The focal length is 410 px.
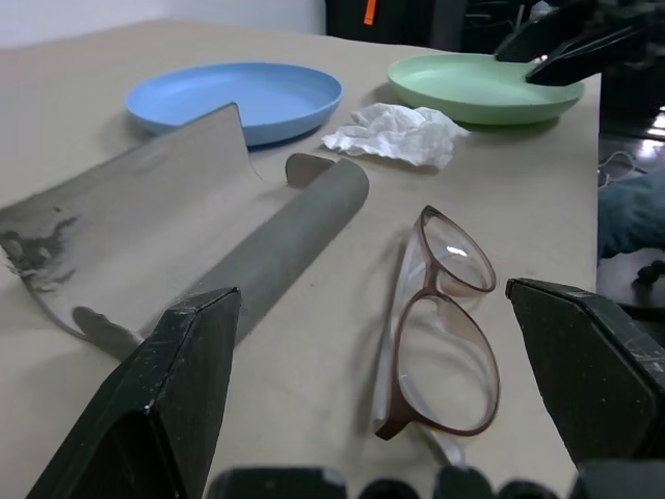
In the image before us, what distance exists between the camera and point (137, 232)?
211 mm

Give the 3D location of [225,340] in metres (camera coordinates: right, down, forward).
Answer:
(-0.024, 0.020, 0.093)

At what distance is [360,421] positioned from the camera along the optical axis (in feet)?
0.48

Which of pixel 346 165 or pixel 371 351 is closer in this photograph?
pixel 371 351

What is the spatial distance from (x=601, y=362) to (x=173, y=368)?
7.2 cm

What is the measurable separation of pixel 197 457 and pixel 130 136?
0.33 m

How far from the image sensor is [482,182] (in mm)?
276

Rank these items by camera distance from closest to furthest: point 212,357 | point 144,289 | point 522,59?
1. point 212,357
2. point 144,289
3. point 522,59

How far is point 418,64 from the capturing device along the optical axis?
17.97 inches

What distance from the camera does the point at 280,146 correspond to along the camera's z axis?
0.31 m

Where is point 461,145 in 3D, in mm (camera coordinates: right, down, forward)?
(101, -83, 318)

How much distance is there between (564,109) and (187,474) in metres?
0.39

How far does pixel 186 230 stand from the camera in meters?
0.23

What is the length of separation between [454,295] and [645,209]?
0.85m

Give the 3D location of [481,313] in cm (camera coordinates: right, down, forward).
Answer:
(6.9, 2.8, 18.8)

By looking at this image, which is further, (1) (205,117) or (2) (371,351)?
(1) (205,117)

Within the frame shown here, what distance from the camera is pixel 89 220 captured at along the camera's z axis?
0.611 feet

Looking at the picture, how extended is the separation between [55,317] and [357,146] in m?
0.22

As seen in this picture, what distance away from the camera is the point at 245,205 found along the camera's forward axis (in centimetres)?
24.8

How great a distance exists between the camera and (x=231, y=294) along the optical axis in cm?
9.8

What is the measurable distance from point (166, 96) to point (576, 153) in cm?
35.4

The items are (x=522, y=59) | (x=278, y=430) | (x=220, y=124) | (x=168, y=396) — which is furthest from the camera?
(x=522, y=59)

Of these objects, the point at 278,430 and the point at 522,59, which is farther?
the point at 522,59
